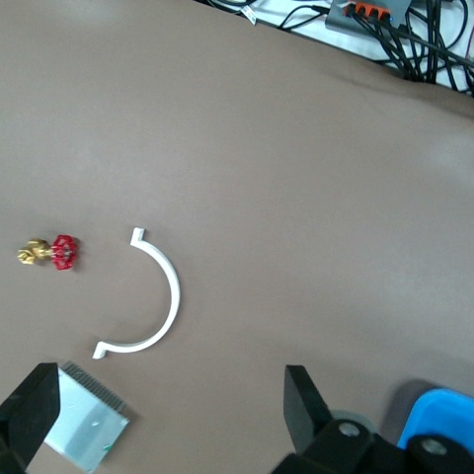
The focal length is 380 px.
TCP to the white curved bracket along tool axis (centimetres): 37
TCP lateral offset to the white curved bracket (centimetres; positive means right): -12
